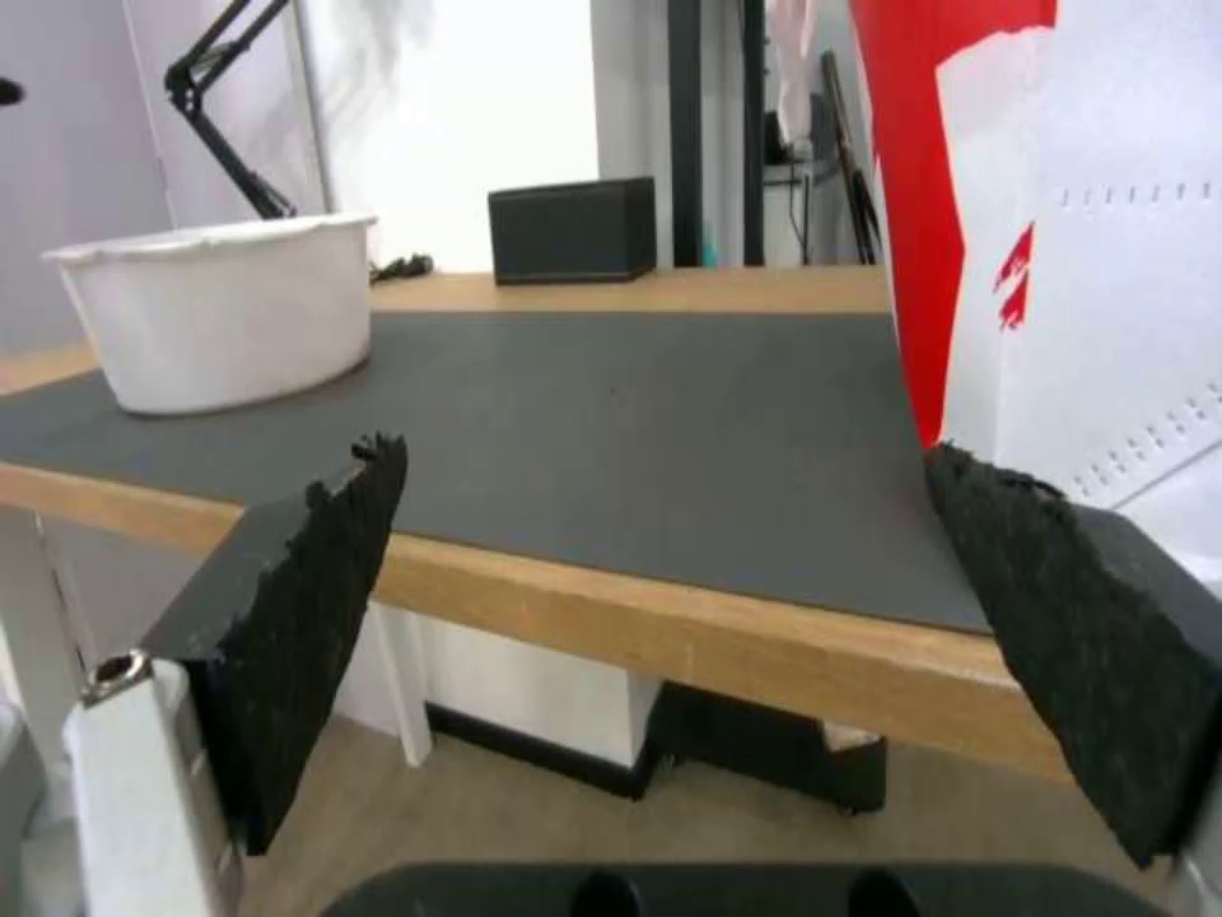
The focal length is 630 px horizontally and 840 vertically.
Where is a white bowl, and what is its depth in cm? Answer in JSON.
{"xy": [239, 313], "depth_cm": 43.9}
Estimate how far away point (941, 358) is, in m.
0.23
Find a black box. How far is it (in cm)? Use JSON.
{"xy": [558, 233], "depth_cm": 82.6}
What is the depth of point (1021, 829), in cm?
109.1
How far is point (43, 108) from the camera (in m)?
1.03
